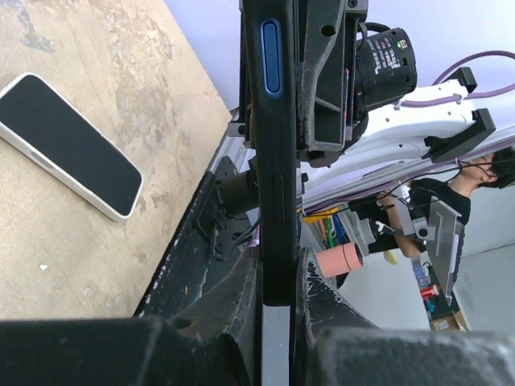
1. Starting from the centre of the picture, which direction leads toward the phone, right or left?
Left
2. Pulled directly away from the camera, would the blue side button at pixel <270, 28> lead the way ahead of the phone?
No
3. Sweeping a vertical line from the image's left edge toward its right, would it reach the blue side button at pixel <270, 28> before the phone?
No
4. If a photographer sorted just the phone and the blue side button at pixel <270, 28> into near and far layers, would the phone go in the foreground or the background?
The background
